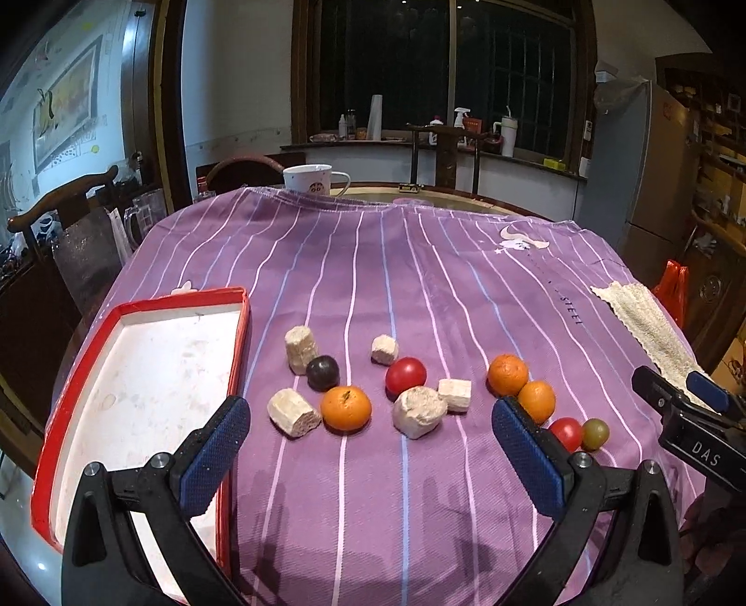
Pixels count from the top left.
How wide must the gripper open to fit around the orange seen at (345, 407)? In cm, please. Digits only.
3.5
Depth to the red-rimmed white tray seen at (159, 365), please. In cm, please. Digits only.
23.7
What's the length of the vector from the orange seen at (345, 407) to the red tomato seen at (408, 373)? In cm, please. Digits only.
5.4
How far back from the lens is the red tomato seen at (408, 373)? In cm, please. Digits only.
21.0
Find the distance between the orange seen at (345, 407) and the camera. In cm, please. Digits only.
18.5
